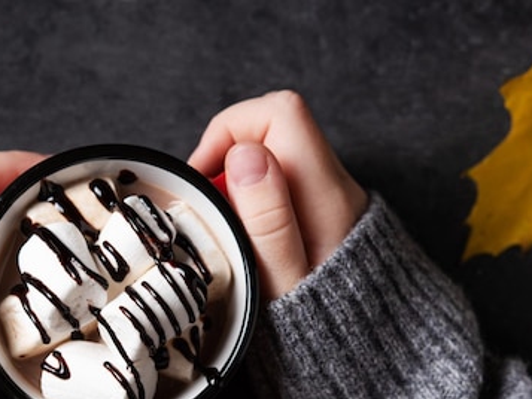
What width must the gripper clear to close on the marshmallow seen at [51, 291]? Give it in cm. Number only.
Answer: 2.3
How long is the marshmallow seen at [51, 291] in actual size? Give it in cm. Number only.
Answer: 3.9
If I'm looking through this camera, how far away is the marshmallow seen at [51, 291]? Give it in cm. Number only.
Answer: 39.0
